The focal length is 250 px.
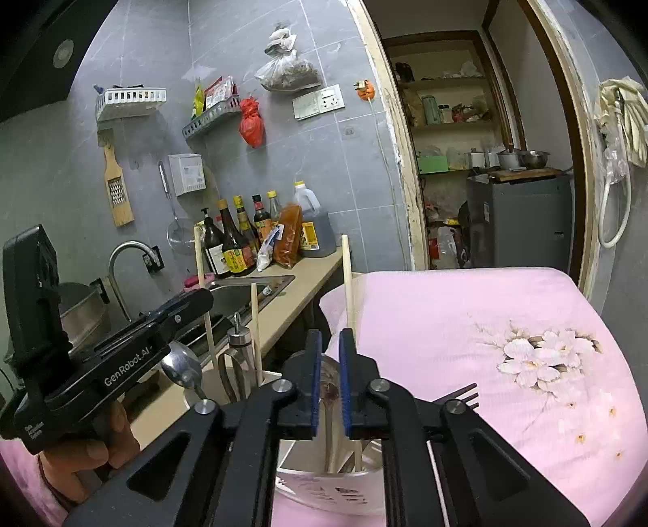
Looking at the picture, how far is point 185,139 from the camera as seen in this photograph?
2.586 ft

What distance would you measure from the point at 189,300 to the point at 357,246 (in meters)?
0.73

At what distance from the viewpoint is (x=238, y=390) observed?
0.18 metres

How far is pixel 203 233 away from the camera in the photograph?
34.02 inches

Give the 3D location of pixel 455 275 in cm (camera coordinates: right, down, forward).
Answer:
(26.4, 0.3, 46.0)

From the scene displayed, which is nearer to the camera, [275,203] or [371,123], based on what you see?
[371,123]

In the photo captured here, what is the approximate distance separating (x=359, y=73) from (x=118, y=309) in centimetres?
100.1

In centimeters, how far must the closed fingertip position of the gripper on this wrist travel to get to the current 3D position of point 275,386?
5.5

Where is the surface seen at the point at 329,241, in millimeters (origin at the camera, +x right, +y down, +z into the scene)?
(14, -104, 805)

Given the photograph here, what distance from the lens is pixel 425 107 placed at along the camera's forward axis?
1.53 metres

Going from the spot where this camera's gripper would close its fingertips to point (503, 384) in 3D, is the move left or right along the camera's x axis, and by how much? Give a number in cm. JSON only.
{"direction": "right", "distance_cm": 21.9}

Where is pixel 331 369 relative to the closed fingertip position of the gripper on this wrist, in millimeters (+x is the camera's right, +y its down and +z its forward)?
(2, 21, 13)

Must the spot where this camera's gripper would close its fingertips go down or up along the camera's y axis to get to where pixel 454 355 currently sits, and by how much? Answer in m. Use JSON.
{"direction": "down", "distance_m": 0.079}

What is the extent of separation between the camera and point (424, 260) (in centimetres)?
79.2

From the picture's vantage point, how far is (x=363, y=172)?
732 mm

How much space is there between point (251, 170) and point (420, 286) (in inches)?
29.63

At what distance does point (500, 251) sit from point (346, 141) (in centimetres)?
86.2

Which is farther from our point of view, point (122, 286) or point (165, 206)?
point (165, 206)

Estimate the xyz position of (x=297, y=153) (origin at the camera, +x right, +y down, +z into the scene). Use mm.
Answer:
(-98, -411, 778)

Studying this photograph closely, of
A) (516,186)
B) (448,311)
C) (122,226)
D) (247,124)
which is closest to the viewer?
(448,311)

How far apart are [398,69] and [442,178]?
0.98 meters

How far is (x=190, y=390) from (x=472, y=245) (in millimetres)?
1680

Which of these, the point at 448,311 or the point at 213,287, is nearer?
the point at 448,311

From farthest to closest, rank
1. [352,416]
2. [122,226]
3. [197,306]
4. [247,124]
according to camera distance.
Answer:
[247,124]
[122,226]
[197,306]
[352,416]

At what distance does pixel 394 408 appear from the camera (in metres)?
0.07

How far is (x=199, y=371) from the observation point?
0.20 metres

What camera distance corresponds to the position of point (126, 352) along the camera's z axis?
8.4 cm
